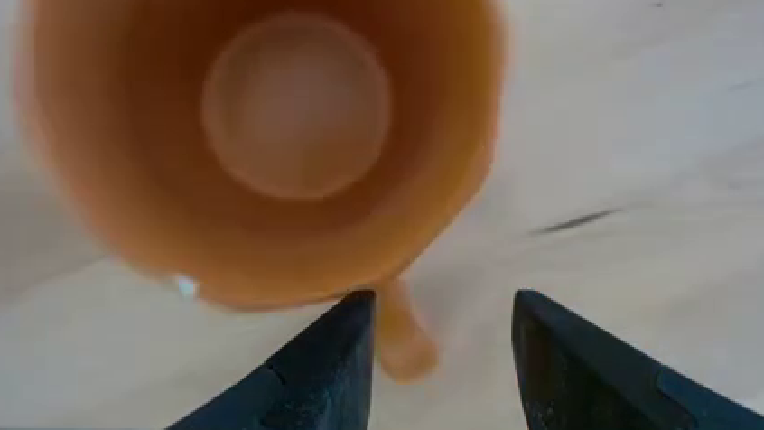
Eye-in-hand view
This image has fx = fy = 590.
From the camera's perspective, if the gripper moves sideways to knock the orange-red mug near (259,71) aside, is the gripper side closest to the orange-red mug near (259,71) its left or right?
left
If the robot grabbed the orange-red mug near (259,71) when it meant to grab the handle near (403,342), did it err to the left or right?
left
